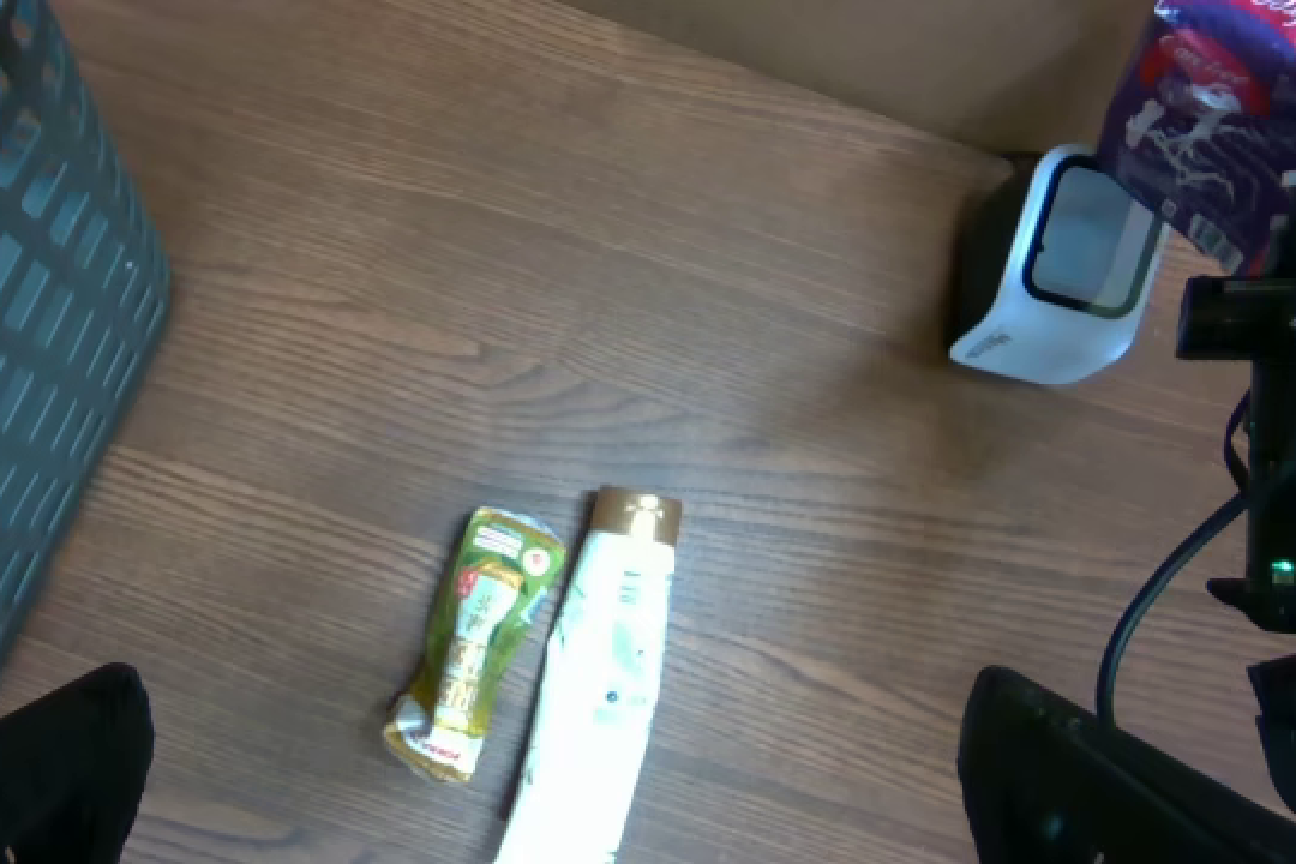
(1) Measure the width of the green packet at pixel (510, 560) from the image.
A. 4.8 centimetres
B. 8.7 centimetres
C. 2.6 centimetres
Solution: A
(2) How far is it from the white tube at pixel (601, 680) over to the green packet at pixel (510, 560)?
A. 12.9 centimetres
B. 8.0 centimetres
Solution: B
(3) What's the biggest dimension of the green packet at pixel (510, 560)?
A. 13.6 centimetres
B. 6.4 centimetres
C. 3.0 centimetres
Solution: A
